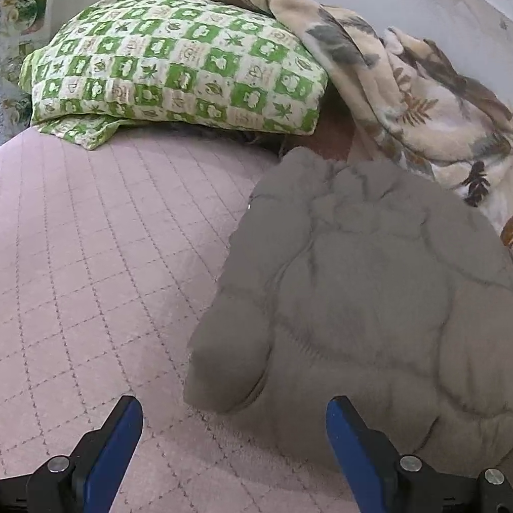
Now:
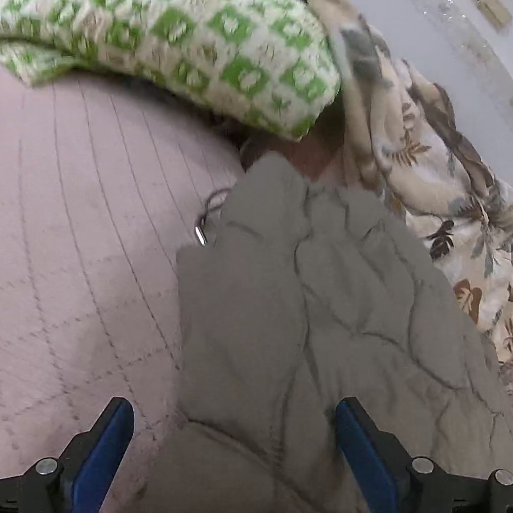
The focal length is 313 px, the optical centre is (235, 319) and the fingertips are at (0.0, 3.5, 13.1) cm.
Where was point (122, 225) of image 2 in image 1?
[188, 230]
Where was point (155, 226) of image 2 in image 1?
[213, 225]
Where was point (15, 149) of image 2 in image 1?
[96, 196]
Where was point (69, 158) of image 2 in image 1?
[139, 194]
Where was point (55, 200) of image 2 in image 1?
[136, 225]
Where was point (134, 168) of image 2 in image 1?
[190, 190]
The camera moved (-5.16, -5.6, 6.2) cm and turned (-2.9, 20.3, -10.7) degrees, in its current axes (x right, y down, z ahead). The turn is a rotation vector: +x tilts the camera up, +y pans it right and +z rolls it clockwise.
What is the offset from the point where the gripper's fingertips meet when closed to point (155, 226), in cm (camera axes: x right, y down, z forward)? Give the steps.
Same point in image 1: (213, 225)
Lens distortion: small
Without the rotation = (213, 225) rotated by (2.9, -20.3, 10.7) degrees = (115, 185)
Parallax in y = 185 - 226 = -41 px
Pixels from centre = 185 - 319 = -134 px
Depth = (focal length * move down - pixels from centre * move ahead) / parallax = (313 * (-5.6) - (-134) * 6.2) / (-41) = (-1752.8 - (-830.8)) / (-41) = -922 / (-41) = 22.5 cm
Right of the camera: about -6.0 cm
Down from the camera: about -7.0 cm
From the fingertips = (right, down, depth) - fingertips = (-6.0, -7.0, 22.5) - (0.0, 3.5, 13.1) = (-6.0, -10.5, 9.4) cm
Between the fingers? no
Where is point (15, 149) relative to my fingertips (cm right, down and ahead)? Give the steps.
Same point in image 1: (96, 196)
Lens distortion: too large to triangulate
Depth: about 18.2 cm
Right of the camera: about -18.2 cm
Down from the camera: about -14.1 cm
From the fingertips = (right, down, depth) - fingertips = (-18.2, -14.1, 18.2) - (0.0, 3.5, 13.1) = (-18.2, -17.6, 5.1) cm
Between the fingers? no
